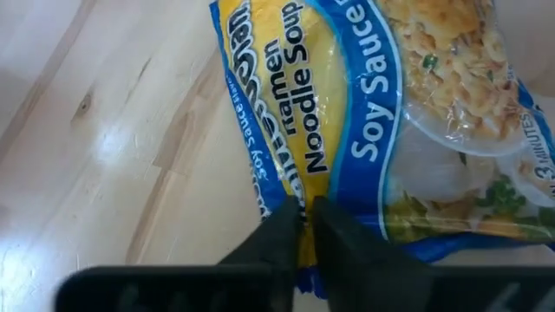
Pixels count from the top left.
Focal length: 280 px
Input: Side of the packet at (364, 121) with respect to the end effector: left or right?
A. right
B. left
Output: A.
